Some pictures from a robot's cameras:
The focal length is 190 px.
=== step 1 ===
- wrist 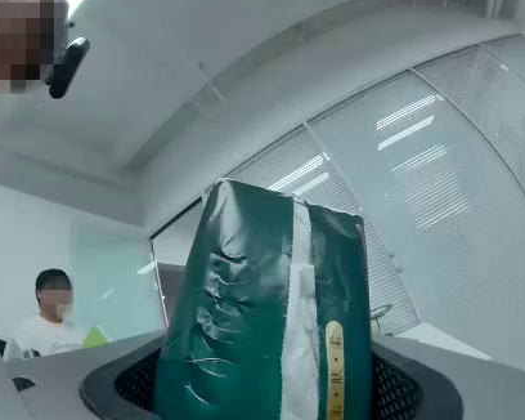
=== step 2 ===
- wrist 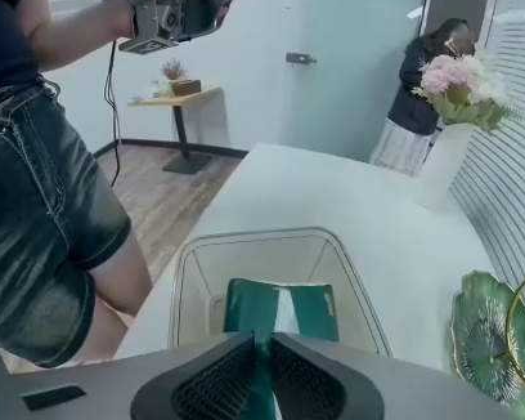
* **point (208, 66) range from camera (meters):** 1.48
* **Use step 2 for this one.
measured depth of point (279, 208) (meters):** 0.33
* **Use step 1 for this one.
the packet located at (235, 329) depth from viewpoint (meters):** 0.06
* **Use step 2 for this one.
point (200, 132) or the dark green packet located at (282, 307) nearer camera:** dark green packet located at (282, 307)
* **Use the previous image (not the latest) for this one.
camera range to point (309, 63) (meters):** 1.81
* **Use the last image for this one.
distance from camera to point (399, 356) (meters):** 0.16
